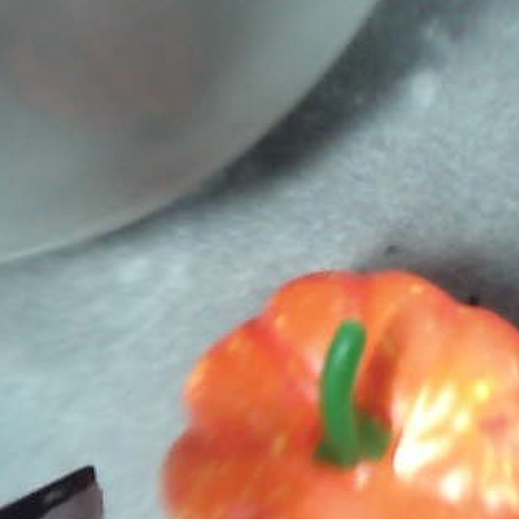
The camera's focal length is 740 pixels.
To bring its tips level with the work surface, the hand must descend 5.2 cm.
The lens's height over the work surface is 18.7 cm.
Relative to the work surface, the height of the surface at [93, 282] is 0.0 cm.
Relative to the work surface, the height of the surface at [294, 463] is 5.3 cm.
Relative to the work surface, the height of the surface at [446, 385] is 5.0 cm.
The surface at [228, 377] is 4.6 cm above the work surface.
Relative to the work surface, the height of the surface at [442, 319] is 4.6 cm.
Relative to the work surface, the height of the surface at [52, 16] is 8.7 cm.
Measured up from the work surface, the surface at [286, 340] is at 4.8 cm.
